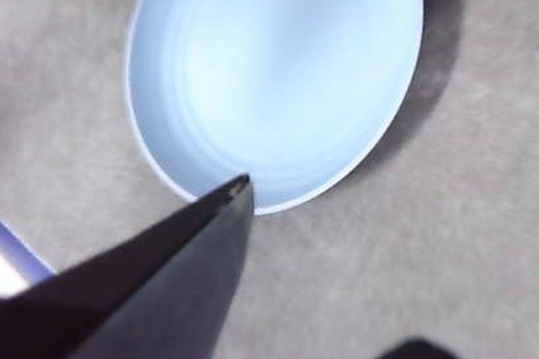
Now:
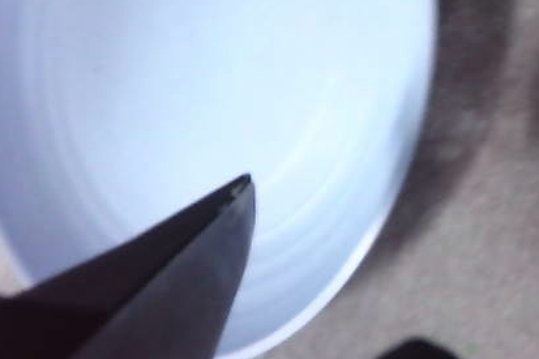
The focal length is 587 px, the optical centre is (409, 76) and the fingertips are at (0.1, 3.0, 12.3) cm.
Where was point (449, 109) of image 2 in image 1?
[428, 70]
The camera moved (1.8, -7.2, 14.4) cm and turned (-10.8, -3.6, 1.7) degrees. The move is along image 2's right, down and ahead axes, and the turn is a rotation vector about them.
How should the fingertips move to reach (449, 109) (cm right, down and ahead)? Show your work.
In image 1: (428, 70)
Lens distortion: small
Corrected for the turn = (428, 70) rotated by (10.8, 3.6, -1.7) degrees = (464, -44)
Parallax in y = -44 - 109 = -153 px
Pixels from centre = -44 - 76 = -120 px
Depth = (focal length · move down - pixels from centre · move ahead) / parallax = (587 · (-7.2) - (-120) · 14.4) / (-153) = (-4226.4 - (-1728)) / (-153) = -2498.4 / (-153) = 16.3 cm
Right of the camera = (x - centre x) · depth / focal length = (449 - 409) · 16.3 / 587 = 1.1 cm
Down from the camera = (y - centre y) · depth / focal length = (109 - 76) · 16.3 / 587 = 0.9 cm
From the fingertips = (right, down, depth) - fingertips = (1.1, 0.9, 16.3) - (0.1, 3.0, 12.3) = (1.0, -2.1, 4.0) cm
Is that point where the fingertips would close? no
